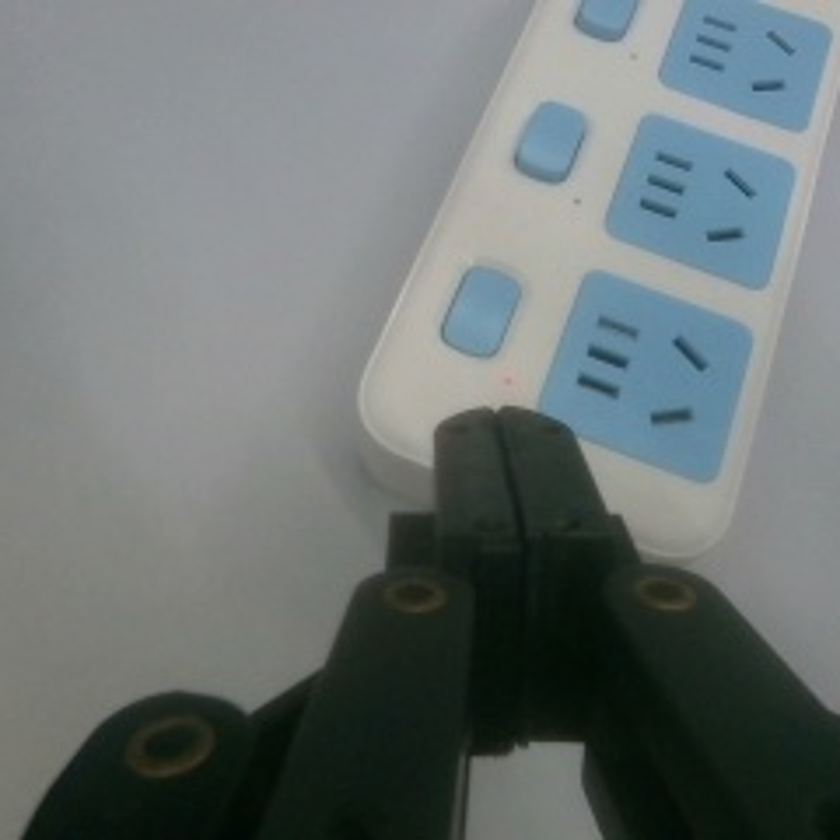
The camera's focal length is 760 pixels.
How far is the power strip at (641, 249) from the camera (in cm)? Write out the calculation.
Actual size ~ 7.0 cm
Endpoints: (446, 199), (789, 287)
Size in pixels = sqrt((789 - 446)**2 + (287 - 199)**2) = 354 px
Depth = focal length * actual size / size in pixels = 760 * 7.0 / 354 = 15.0 cm
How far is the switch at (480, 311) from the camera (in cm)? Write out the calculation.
Actual size ~ 1.2 cm
Endpoints: (453, 297), (510, 326)
Size in pixels = sqrt((510 - 453)**2 + (326 - 297)**2) = 64 px
Depth = focal length * actual size / size in pixels = 760 * 1.2 / 64 = 14.2 cm
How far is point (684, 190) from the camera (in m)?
0.16
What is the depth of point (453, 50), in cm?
20.5
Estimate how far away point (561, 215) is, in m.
0.15
